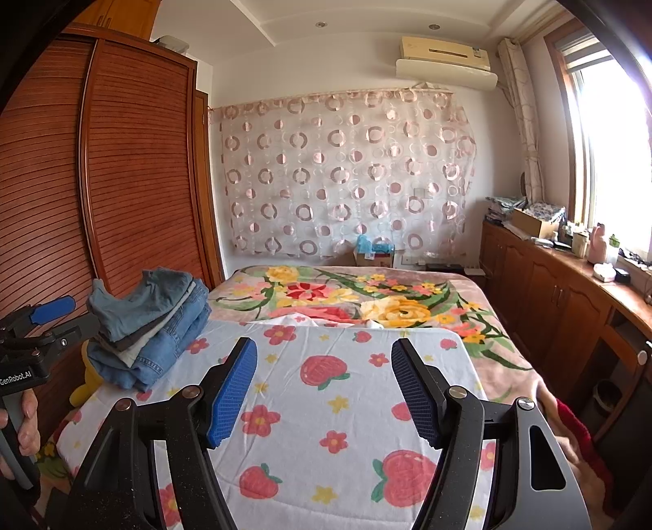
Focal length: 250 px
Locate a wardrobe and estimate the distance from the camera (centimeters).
[134, 162], 80.7 centimetres
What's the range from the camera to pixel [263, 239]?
The camera's distance to pixel [263, 239] comes out to 230.8 centimetres.
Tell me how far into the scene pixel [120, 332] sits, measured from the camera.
Pixel [120, 332] sits 35.2 centimetres from the camera.
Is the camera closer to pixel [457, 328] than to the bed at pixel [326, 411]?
no
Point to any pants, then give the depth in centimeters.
[168, 340], 43.8 centimetres
